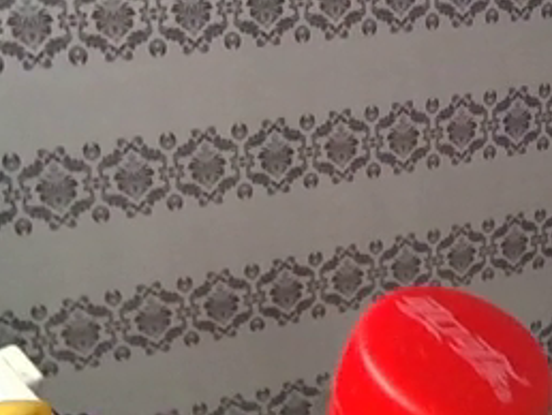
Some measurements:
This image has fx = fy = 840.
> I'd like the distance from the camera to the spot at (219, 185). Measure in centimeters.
Its depth is about 74.7 cm.
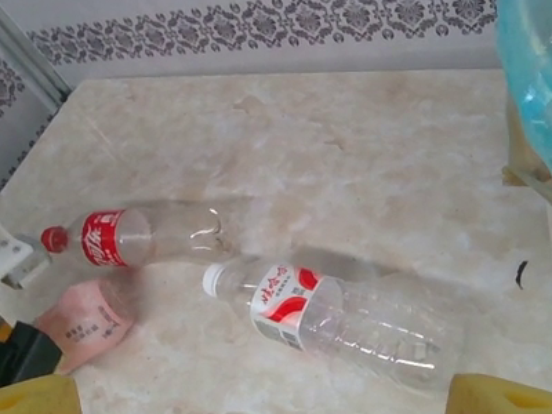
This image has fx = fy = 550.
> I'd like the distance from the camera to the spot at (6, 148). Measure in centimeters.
Its depth is about 87.9 cm.
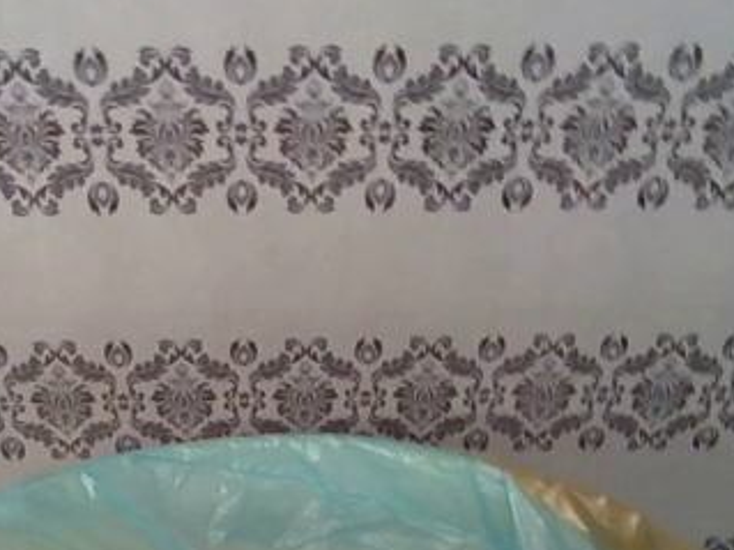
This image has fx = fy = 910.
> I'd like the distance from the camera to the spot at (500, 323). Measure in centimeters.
Its depth is about 44.1 cm.
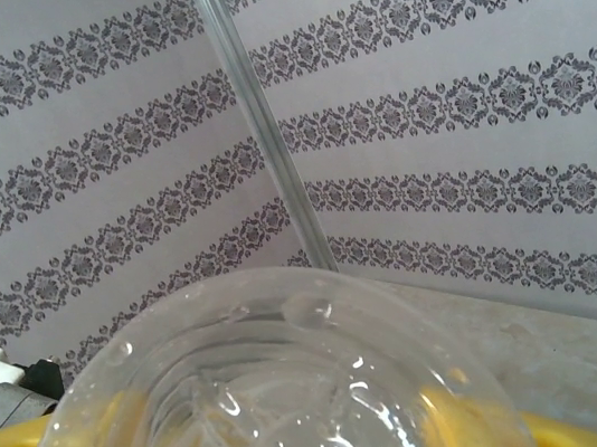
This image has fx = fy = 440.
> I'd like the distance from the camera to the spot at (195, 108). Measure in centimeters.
Its depth is about 78.2 cm.
